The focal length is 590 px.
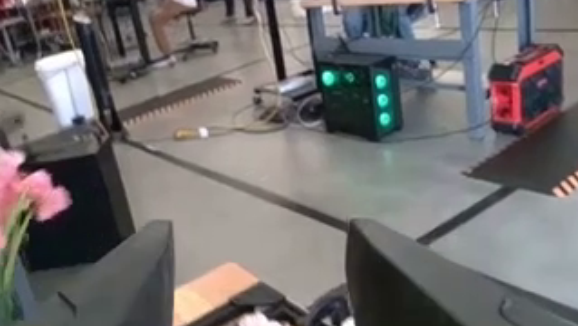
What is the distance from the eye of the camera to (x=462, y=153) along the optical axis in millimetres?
3231

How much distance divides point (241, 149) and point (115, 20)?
2.414m

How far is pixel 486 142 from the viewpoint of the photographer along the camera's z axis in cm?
330.2

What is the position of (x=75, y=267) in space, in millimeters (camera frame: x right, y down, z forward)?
(-1019, 498, 2702)

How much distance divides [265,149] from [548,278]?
1.882 meters

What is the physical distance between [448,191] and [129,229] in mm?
1510

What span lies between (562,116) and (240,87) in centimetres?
243.0

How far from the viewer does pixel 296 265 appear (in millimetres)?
2455

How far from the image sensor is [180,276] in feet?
8.207

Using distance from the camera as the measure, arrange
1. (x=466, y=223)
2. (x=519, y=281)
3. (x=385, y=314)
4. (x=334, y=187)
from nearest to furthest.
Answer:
1. (x=385, y=314)
2. (x=519, y=281)
3. (x=466, y=223)
4. (x=334, y=187)

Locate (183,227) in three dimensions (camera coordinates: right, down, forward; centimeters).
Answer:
(-52.9, 32.0, 290.1)

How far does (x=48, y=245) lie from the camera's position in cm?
265.2

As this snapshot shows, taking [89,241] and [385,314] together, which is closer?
[385,314]

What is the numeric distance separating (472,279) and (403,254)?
0.43 inches

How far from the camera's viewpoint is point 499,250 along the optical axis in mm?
2378

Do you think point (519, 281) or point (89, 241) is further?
point (89, 241)

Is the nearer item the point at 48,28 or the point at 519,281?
the point at 519,281

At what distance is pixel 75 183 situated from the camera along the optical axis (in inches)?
101.29

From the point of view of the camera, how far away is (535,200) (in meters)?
2.681

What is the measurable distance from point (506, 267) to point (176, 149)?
230.6cm

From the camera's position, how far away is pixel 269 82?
4738 mm

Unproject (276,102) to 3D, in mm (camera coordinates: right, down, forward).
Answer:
(-105, -437, 4261)

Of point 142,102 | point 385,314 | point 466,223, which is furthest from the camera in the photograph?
point 142,102
